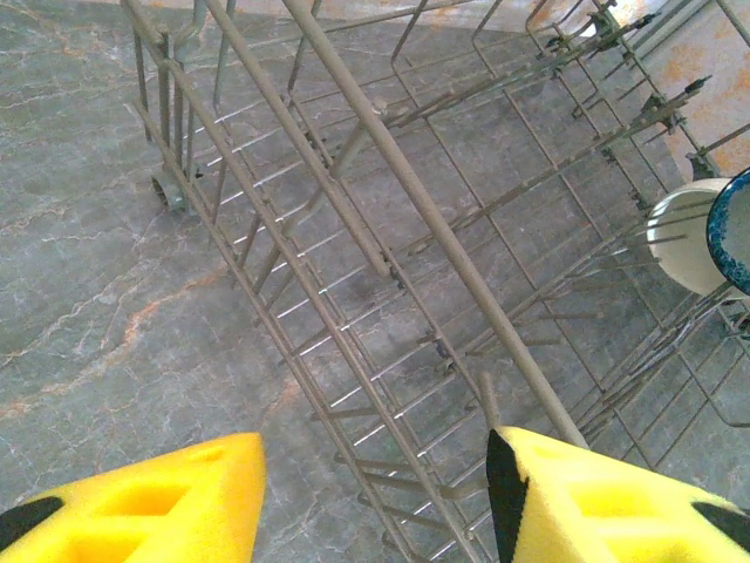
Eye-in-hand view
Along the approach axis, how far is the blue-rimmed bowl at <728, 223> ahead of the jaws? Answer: roughly 27.3 cm
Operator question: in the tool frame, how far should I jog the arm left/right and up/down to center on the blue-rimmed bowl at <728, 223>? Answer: 27.2 cm right, then 4.1 cm down
